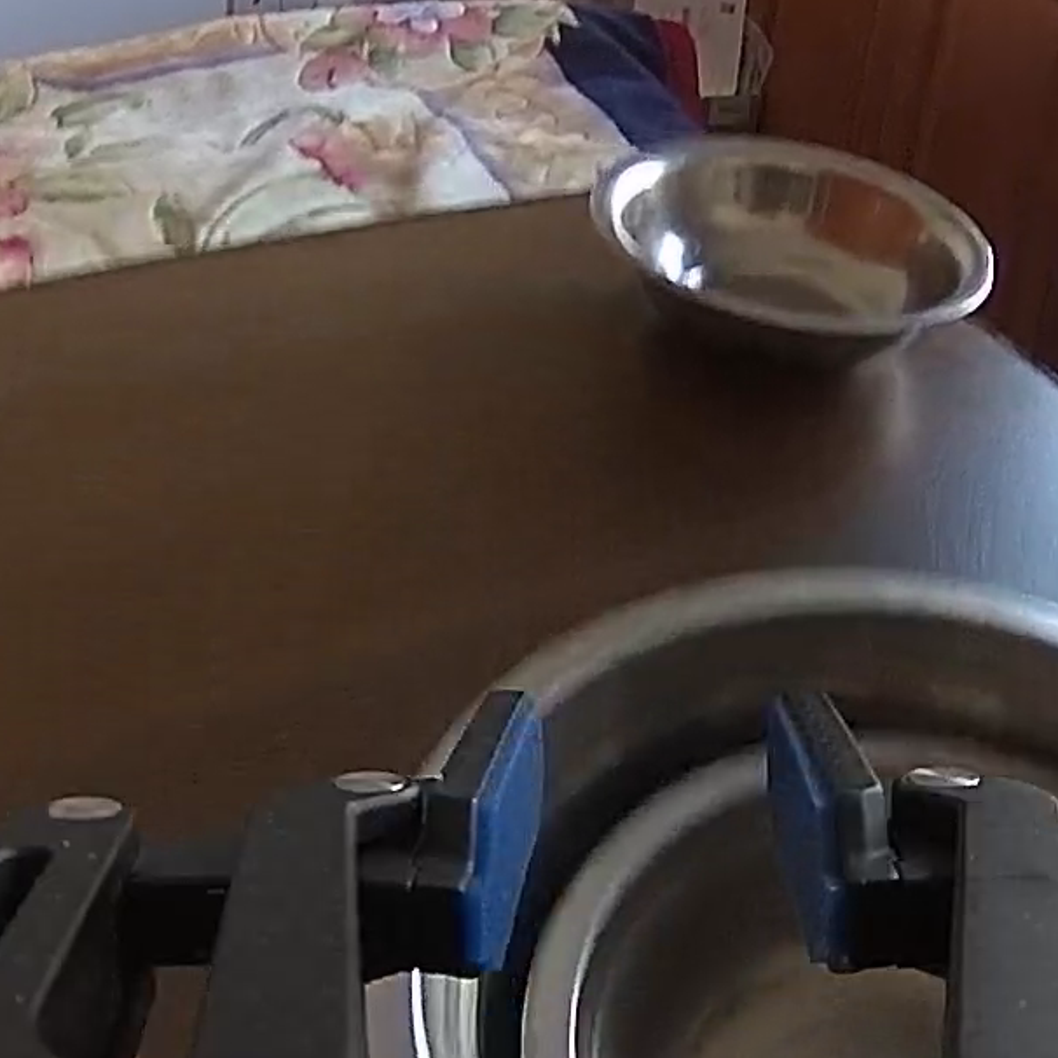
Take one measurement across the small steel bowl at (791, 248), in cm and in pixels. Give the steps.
Real span ≈ 13.2 cm
Edge pixels: (591, 205), (988, 293)
Apparent span = √((988 − 591)² + (293 − 205)²) = 407 px
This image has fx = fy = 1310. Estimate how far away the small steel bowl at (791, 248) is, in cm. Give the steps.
Depth = focal length × real span ÷ apparent span = 1310 × 13.2 ÷ 407 = 42.5 cm
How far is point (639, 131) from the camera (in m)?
1.29
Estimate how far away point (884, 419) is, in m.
0.41
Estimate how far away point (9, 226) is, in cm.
97.8
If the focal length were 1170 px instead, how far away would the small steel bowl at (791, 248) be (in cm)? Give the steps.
Depth = focal length × real span ÷ apparent span = 1170 × 13.2 ÷ 407 = 37.9 cm
